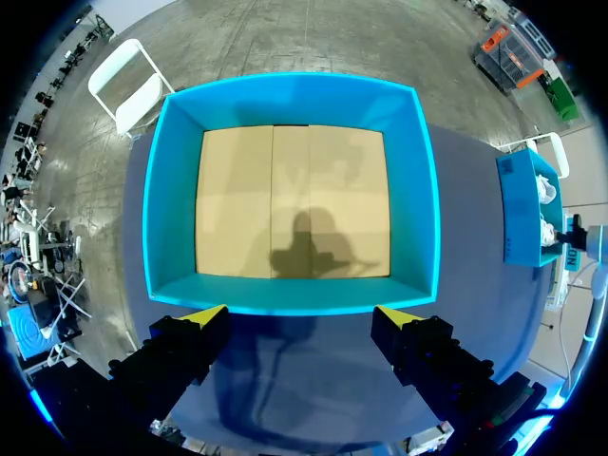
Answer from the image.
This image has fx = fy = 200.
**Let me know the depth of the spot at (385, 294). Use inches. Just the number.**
9.2

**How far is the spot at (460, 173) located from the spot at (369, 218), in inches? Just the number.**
10.9

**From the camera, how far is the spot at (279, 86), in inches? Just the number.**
8.9

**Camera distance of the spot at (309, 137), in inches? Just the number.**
13.3

